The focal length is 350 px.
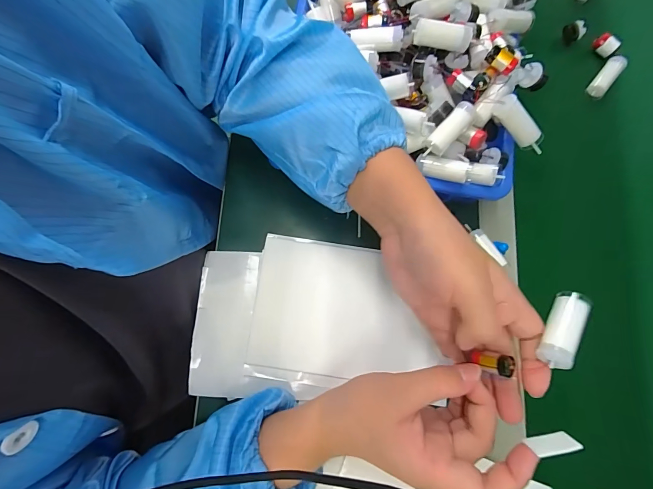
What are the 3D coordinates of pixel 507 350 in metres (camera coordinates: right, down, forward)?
(0.137, 0.080, 0.261)

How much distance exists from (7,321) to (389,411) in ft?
0.79

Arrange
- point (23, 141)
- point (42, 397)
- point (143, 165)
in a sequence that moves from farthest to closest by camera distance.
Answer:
point (143, 165)
point (42, 397)
point (23, 141)

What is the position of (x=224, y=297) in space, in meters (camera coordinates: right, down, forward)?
(-0.110, 0.058, 0.375)

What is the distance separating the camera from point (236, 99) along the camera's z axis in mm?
292

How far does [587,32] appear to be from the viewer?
454 mm

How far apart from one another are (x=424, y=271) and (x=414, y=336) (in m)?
0.15

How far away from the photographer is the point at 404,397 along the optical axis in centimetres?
25.0

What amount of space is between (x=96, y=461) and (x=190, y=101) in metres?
0.34

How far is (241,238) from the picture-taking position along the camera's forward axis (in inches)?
15.15

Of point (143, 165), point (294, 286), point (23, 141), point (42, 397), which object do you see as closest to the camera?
point (23, 141)

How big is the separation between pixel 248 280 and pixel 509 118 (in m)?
0.30

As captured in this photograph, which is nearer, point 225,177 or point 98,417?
point 98,417

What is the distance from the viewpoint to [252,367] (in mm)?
357

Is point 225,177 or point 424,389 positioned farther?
point 225,177

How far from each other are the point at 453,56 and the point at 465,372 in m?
0.28

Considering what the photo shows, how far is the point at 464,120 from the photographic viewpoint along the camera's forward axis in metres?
0.31

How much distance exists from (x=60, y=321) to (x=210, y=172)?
202 millimetres

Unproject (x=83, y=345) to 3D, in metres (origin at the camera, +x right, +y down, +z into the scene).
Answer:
(-0.171, 0.071, 0.244)

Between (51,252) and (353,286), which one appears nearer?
(51,252)

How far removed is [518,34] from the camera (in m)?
0.36

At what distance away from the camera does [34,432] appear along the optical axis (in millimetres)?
222

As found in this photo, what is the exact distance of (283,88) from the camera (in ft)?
0.90
